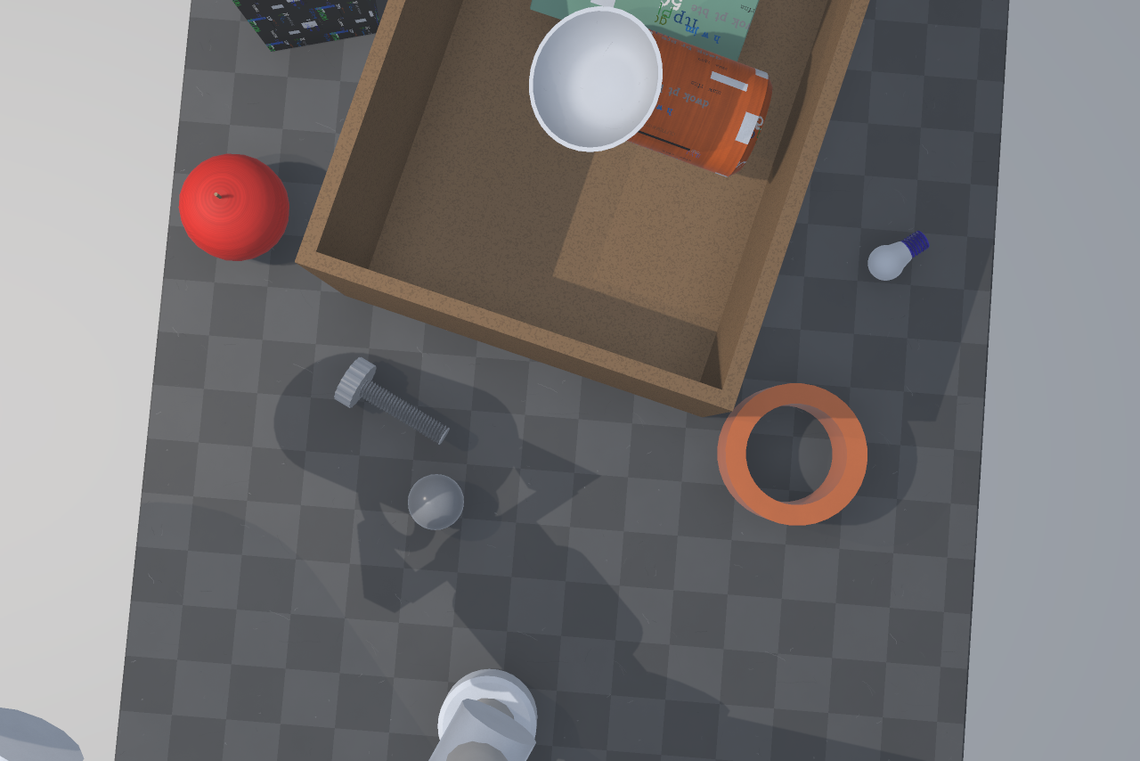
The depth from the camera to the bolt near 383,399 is 34.8 in.
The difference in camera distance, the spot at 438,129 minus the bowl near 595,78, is 4.9 in.
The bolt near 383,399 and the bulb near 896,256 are 16.2 in apart.
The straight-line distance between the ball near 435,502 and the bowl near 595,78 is 13.0 in.
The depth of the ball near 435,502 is 34.0 in.
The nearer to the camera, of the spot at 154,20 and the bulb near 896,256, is the bulb near 896,256.
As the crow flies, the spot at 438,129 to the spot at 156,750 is 21.1 in.
